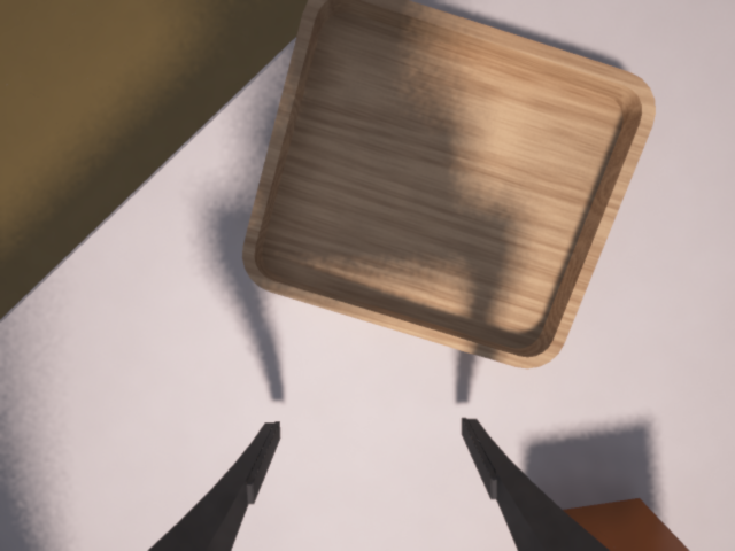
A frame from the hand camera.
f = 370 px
sideways offset the tray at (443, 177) vs gripper
Reply in plain English.
Answer:
I'd say 2.9 cm right.
fingers to the spot at (722, 230) how far
Reply in plain English.
Answer:
Approximately 16.7 cm.
What's the offset between my fingertips and the spot at (392, 116), per axis of my own frame? Reply in plain English.
Answer:
Head 0.8 cm right, 12.7 cm up and 0.7 cm forward.
The spot at (558, 427) — how much sideways and how much up or down to line up? Reply in plain English.
Answer:
8.4 cm right and 0.6 cm down, then it's aligned.
How far is it, along the gripper's heading, from the fingertips to the tray? Reply in plain English.
Answer:
The tray is 0.7 cm ahead.
Along the direction of approach, how far does the spot at (558, 427) lie ahead of the tips? Reply in plain English.
Answer:
That'd be 0.9 cm.
